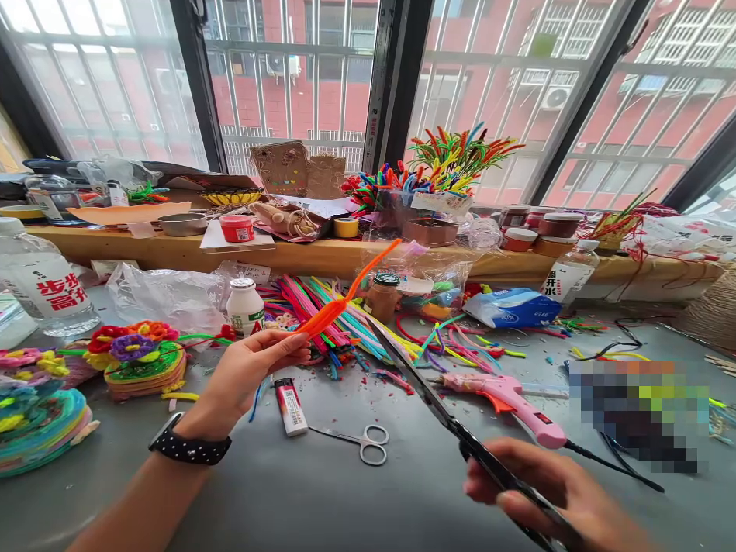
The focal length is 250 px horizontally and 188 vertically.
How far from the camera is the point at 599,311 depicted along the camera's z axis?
657 mm

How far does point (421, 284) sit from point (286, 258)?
30.1cm

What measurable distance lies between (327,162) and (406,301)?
2.874 ft

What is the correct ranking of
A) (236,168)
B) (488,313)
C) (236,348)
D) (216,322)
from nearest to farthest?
(236,348) → (216,322) → (488,313) → (236,168)

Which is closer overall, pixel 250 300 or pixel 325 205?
pixel 250 300

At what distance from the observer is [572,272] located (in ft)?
1.77

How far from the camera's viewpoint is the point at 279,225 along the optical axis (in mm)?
535

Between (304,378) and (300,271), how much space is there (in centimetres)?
31.3

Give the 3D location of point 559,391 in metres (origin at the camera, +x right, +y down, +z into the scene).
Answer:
(0.271, 0.219, 0.383)

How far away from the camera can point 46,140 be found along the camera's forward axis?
875 mm

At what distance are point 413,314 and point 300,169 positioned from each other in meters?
0.92

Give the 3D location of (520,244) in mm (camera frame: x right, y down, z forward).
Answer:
(338, -94, 584)

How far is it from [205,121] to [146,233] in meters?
0.75

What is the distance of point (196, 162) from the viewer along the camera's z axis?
3.367 ft

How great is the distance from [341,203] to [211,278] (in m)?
0.62

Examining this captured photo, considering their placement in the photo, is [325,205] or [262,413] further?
[325,205]

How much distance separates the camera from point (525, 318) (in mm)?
498

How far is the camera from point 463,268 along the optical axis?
0.51m

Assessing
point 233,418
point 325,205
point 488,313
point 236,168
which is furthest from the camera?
point 236,168

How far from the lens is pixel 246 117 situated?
37.17 inches

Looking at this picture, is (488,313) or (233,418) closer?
(233,418)

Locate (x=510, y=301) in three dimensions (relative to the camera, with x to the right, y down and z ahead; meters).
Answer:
(0.257, 0.061, 0.476)

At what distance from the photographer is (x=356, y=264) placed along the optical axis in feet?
1.80
